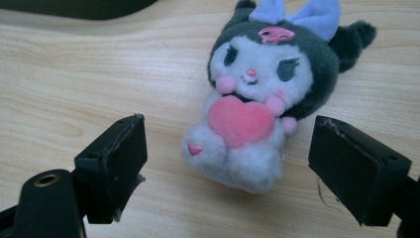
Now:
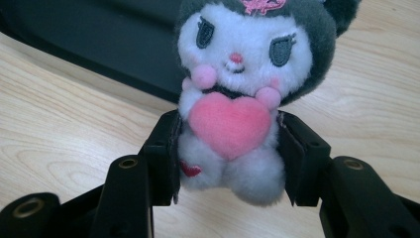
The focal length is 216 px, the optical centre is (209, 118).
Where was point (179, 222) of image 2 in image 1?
[86, 134]
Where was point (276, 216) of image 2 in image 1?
[197, 104]
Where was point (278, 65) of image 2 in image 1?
moved
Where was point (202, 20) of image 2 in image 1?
moved
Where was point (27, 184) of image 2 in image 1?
out of view
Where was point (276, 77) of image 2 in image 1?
moved
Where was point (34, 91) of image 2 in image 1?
out of view
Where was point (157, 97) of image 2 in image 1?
[59, 16]
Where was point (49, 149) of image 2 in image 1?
out of view
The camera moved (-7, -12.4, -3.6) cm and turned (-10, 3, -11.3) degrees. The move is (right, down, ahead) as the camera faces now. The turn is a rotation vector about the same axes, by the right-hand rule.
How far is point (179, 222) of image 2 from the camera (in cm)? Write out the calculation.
Same point in image 1: (86, 134)
Lens distortion: small
With the camera's turn undone = (86, 134) rotated by (10, -3, 11.3) degrees = (72, 70)
Shift in y = 70 - 222 = -152 px
Pixels from centre = 70 - 118 = -48 px
Depth = (focal length * move down - pixels from centre * move ahead) / shift = (216 * (-12.4) - (-48) * (-3.6)) / (-152) = (-2678.4 - 172.8) / (-152) = -2851.2 / (-152) = 18.8 cm
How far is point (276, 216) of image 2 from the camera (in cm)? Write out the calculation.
Same point in image 1: (197, 104)
Lens distortion: small
With the camera's turn undone = (197, 104) rotated by (10, -3, 11.3) degrees = (192, 62)
Shift in y = 62 - 216 = -154 px
Pixels from centre = 62 - 118 = -56 px
Depth = (focal length * move down - pixels from centre * move ahead) / shift = (216 * (-12.4) - (-56) * (-3.6)) / (-154) = (-2678.4 - 201.6) / (-154) = -2880 / (-154) = 18.7 cm
